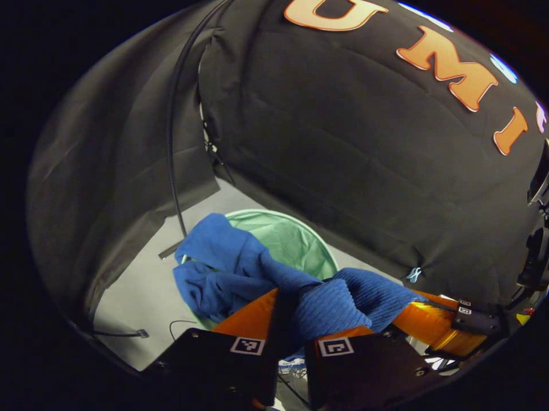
Query: What's the distance to the surface at 354,264 from the camera position?
A. 57.0 centimeters
B. 94.1 centimeters
Result: B.
Query: Tell me the distance from the camera to the surface at 412,161.
A. 50.1 centimeters
B. 28.8 centimeters
Result: A.
Query: Range to the surface at 299,91?
A. 14.0 centimeters
B. 7.4 centimeters
C. 26.7 centimeters
D. 51.0 centimeters
Result: D.
Query: Give me the depth of the surface at 436,196.
A. 32.4 centimeters
B. 86.1 centimeters
C. 52.9 centimeters
Result: C.
Query: At what distance from the camera does the surface at 441,208 appear?
A. 54.0 centimeters
B. 32.5 centimeters
Result: A.
